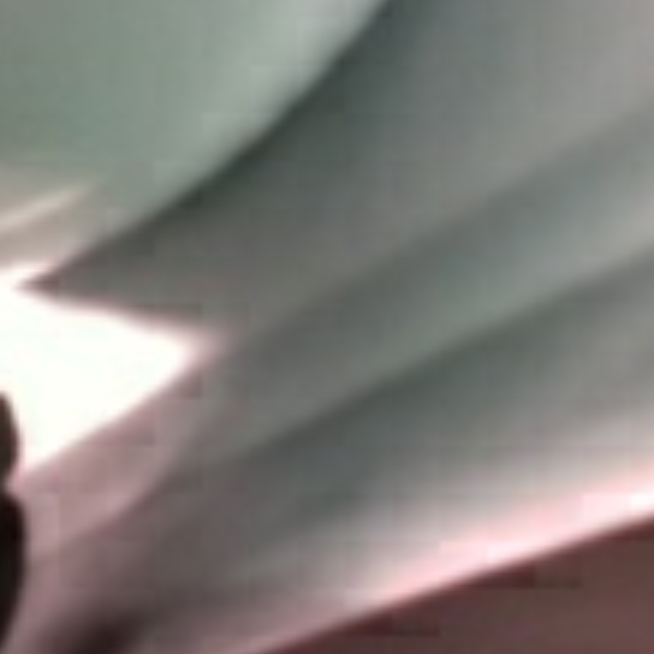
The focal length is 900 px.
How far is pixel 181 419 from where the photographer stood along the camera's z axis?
0.07 meters

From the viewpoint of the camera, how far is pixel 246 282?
0.219 ft

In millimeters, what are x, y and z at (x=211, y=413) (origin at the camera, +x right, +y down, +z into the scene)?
(-8, 6, 64)

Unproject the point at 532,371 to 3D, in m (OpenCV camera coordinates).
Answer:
(0.011, 0.002, 0.048)

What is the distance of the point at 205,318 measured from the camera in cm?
6.8

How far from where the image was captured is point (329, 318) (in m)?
0.06

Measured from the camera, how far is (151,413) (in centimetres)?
6.9

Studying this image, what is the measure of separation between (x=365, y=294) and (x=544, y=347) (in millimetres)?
15

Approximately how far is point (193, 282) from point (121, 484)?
16 millimetres

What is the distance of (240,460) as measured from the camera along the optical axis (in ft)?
0.20

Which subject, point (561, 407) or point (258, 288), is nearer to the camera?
point (561, 407)

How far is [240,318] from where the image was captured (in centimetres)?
6.6

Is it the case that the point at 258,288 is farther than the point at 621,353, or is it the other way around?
the point at 258,288

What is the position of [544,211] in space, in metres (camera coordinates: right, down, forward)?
(0.013, -0.007, 0.054)

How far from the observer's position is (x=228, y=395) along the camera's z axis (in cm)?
6.4

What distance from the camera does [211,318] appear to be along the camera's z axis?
0.223ft

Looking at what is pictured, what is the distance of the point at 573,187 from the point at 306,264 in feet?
0.07
